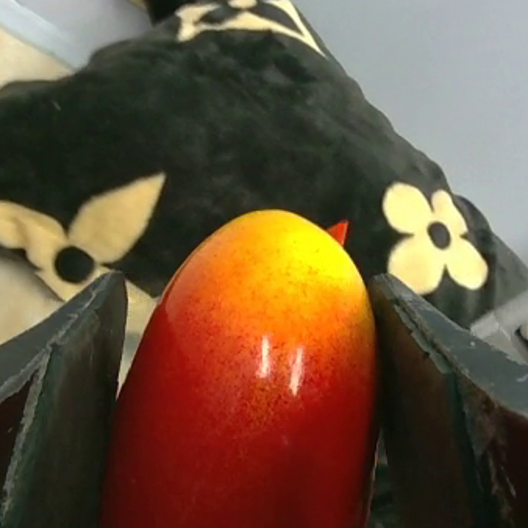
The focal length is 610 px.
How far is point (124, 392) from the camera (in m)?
0.122
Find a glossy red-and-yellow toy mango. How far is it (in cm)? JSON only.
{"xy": [242, 445], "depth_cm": 10.1}
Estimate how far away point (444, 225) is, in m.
0.456
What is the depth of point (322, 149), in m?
0.427
